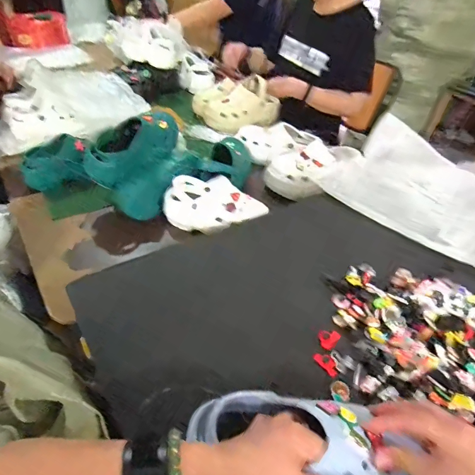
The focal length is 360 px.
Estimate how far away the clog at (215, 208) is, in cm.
85.2
